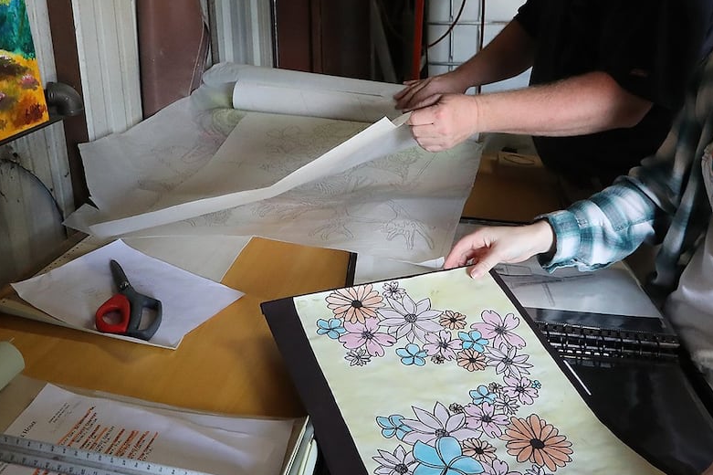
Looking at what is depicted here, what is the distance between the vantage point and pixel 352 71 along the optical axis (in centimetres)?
332

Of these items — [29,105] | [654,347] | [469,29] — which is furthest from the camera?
[469,29]

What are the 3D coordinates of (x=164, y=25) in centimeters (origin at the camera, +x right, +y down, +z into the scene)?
(-40, -44, 138)

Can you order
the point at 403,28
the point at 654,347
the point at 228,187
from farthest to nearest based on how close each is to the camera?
the point at 403,28, the point at 228,187, the point at 654,347

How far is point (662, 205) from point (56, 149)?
0.98m

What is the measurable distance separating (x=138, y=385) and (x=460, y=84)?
41.5 inches

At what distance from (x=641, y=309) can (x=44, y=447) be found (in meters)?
0.72

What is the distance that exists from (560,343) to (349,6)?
103 inches

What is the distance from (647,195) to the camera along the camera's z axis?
104 centimetres

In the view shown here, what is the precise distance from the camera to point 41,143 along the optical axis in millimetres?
1127

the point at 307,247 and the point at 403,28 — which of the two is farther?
the point at 403,28

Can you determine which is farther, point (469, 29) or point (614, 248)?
point (469, 29)

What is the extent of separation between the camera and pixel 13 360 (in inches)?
29.2

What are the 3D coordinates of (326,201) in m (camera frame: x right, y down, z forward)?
(-0.05, -0.07, 1.20)

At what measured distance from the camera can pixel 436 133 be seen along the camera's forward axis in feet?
3.70

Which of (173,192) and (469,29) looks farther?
(469,29)

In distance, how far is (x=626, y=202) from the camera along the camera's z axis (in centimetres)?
102

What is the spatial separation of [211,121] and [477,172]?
0.58 meters

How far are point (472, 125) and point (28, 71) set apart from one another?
0.70m

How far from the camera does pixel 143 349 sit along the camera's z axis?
857mm

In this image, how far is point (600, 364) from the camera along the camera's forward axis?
0.81 meters

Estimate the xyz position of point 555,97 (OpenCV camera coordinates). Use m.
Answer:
(0.36, -0.25, 1.23)

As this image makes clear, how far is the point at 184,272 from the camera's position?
3.28 ft
